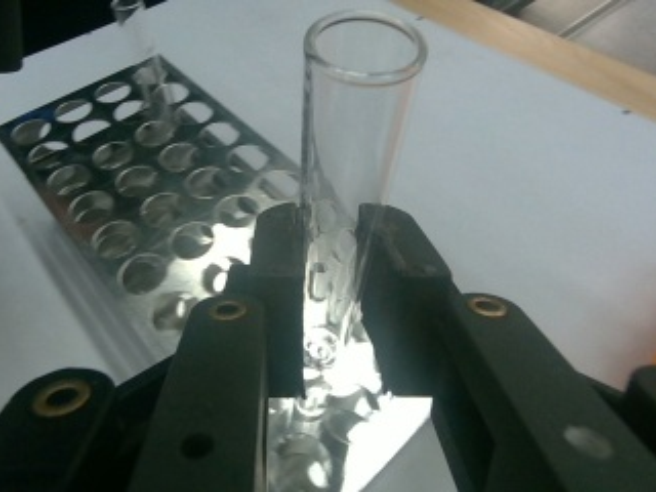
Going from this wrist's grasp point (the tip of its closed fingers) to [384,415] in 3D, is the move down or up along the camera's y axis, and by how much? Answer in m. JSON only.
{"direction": "down", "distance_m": 0.044}

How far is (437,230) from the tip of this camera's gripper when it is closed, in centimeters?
18.3

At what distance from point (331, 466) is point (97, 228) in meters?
0.132

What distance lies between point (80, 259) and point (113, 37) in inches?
9.88

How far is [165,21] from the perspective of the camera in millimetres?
419

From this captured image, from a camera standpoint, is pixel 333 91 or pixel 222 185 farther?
pixel 222 185

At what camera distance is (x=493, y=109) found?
35.5 cm

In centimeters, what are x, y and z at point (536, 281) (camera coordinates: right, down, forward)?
(11.9, 2.1, 26.4)

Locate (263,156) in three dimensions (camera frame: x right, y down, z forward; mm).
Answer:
(-31, -43, 212)

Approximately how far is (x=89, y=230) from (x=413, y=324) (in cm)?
15.6

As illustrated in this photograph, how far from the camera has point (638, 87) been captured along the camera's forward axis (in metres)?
0.413

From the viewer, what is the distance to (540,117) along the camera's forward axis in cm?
35.1

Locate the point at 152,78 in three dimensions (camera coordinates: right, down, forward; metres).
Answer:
(-0.099, -0.094, 0.244)

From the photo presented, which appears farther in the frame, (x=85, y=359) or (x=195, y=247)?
(x=85, y=359)

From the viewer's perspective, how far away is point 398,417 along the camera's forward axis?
135 millimetres

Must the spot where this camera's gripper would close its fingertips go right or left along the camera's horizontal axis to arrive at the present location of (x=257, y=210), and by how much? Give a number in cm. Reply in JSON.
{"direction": "left", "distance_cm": 3.2}

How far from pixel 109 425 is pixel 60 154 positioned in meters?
0.196

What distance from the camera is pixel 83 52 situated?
382 mm

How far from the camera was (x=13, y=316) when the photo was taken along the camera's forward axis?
235 millimetres

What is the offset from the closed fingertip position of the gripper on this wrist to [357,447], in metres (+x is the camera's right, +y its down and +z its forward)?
(0.008, 0.055, 0.024)

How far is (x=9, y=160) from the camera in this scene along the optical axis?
30.2 cm

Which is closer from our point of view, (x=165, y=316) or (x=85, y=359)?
(x=165, y=316)

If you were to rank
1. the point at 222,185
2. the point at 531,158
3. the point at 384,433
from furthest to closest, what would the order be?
the point at 531,158
the point at 222,185
the point at 384,433

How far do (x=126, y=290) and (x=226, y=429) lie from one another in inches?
5.31

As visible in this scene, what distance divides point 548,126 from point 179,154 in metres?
0.277

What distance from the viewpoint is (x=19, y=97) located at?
0.342 metres

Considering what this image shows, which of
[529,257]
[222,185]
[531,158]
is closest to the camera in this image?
[222,185]
